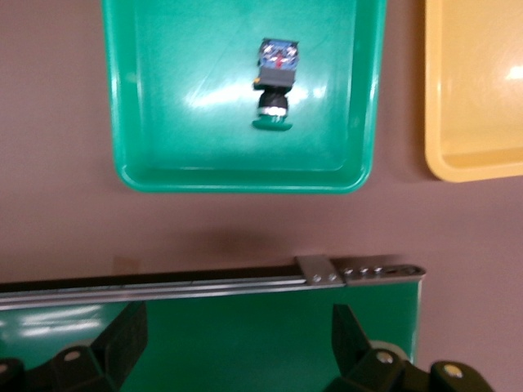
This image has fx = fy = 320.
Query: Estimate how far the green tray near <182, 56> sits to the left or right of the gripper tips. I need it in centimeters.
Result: 6.7 centimeters to the left
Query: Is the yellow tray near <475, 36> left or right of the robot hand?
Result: right
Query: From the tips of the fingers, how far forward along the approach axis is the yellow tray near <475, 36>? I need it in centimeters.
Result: about 17.3 centimeters
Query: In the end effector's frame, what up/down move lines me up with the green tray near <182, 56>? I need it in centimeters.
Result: 17.9 centimeters up
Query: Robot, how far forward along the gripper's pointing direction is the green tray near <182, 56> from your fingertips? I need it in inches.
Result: about 6.5 inches
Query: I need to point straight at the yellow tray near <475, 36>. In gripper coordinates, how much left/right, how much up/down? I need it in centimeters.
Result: 22.5 centimeters to the right / 20.3 centimeters up
